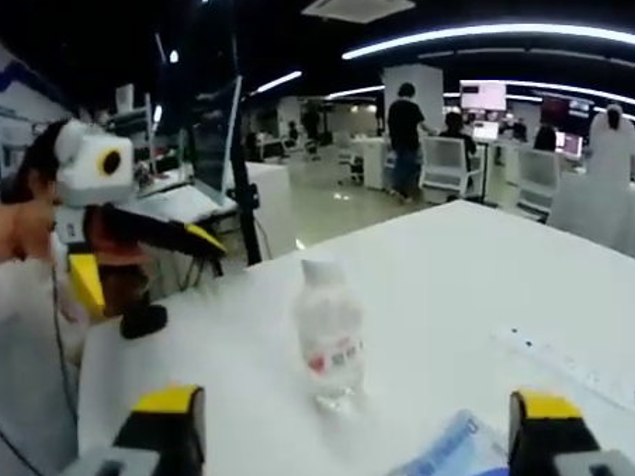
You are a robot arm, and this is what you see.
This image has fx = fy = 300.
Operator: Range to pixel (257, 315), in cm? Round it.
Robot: 46 cm
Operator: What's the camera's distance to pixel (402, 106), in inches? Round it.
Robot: 124 in
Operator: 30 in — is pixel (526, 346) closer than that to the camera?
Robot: Yep
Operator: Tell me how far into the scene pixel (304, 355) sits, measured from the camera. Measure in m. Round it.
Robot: 0.27 m
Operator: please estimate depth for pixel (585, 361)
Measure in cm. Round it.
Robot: 25 cm
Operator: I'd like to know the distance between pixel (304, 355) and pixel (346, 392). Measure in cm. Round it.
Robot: 6 cm
